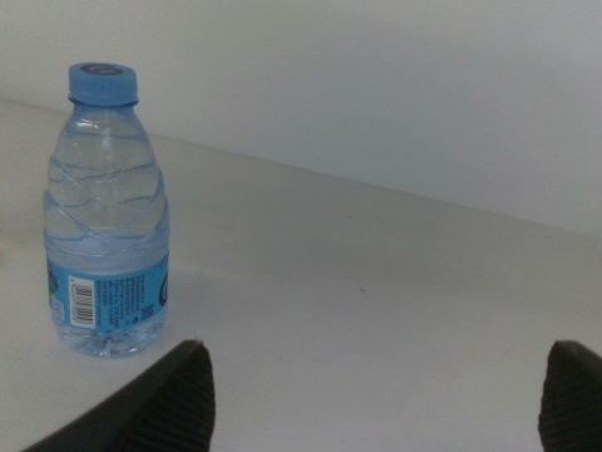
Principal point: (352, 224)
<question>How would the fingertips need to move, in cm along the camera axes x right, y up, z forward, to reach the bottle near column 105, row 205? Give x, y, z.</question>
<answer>(-13.7, 4.2, 18.3)</answer>
